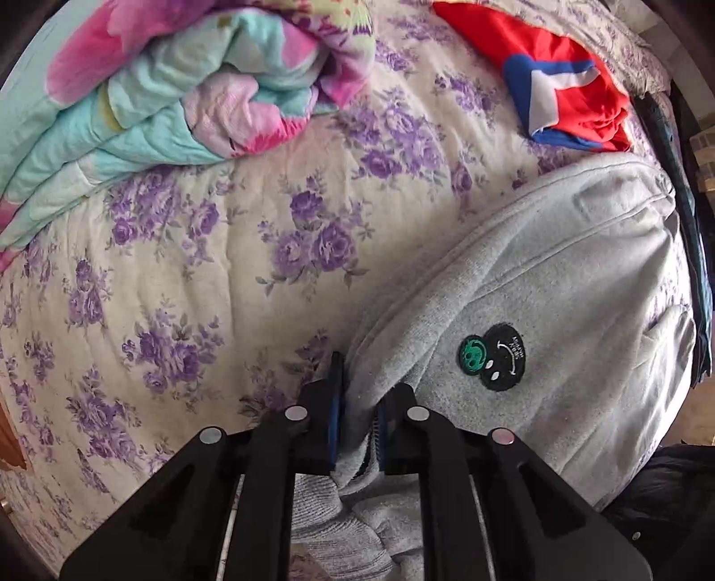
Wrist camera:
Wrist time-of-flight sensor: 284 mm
Find the distance between the spot at pixel (320,276) and the camera.
Answer:
0.133 meters
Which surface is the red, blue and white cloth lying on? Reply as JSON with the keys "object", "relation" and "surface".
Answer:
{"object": "red, blue and white cloth", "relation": "on", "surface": "floral bedsheet"}
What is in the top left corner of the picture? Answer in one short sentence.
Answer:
It is a bunched-up quilt or blanket in turquoise and pink.
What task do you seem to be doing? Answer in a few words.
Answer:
Folding or picking up clothing.
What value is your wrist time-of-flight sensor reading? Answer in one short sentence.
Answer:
The wrist time-of-flight sensor reads 284 mm.
Camera distance of the bed located at (201,250)?
Answer:
0.127 meters
